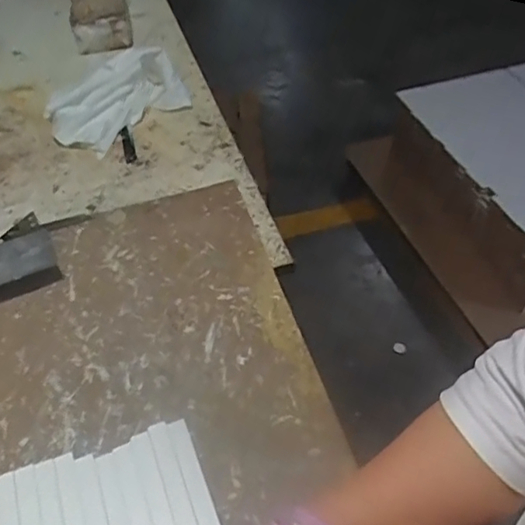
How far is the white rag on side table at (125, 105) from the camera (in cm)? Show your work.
Endpoints: (53, 137), (174, 68)
Real size ≈ 21.8 cm
Apparent size = sqrt((174 - 53)^2 + (137 - 68)^2) = 139 px
Focal length ≈ 560 px
Distance from the camera = focal length * real size / apparent size = 560 * 21.8 / 139 = 87.8 cm
